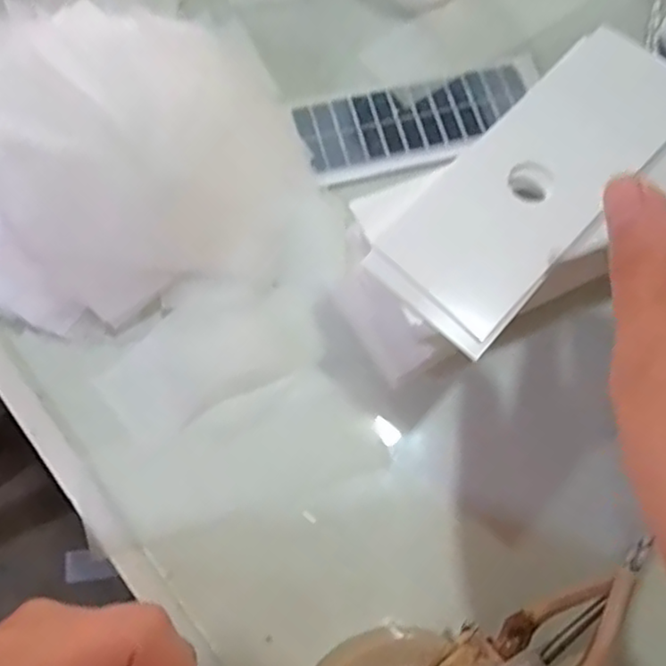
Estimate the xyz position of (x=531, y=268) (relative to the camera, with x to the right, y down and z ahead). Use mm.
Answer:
(69, -22, 237)

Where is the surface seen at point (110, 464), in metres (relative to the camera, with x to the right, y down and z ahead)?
(-0.098, 0.058, 0.301)

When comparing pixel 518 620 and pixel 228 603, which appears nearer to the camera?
pixel 518 620

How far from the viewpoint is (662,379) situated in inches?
6.75

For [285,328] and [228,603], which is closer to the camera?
[228,603]

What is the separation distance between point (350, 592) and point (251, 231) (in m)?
0.169

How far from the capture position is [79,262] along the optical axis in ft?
0.990

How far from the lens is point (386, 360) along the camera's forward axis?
11.62 inches

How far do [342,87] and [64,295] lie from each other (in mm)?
180

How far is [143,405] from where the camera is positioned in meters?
0.305

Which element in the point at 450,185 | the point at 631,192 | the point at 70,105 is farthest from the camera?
the point at 70,105

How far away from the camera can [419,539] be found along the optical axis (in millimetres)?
298

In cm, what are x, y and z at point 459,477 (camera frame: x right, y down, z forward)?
(5.8, 6.6, 31.1)

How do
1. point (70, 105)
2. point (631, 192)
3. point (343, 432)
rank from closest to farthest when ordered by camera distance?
point (631, 192)
point (70, 105)
point (343, 432)

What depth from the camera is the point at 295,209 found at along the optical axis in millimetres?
336

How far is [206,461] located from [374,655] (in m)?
0.110

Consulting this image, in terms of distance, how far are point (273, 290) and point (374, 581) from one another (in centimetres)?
13.9

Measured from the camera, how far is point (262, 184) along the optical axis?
13.01 inches

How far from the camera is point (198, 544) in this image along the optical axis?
0.296 metres

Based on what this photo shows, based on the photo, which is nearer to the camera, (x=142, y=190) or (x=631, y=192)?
(x=631, y=192)

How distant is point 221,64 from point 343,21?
0.085 metres

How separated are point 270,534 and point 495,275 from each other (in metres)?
0.151

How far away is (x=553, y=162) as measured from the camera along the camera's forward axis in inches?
10.01
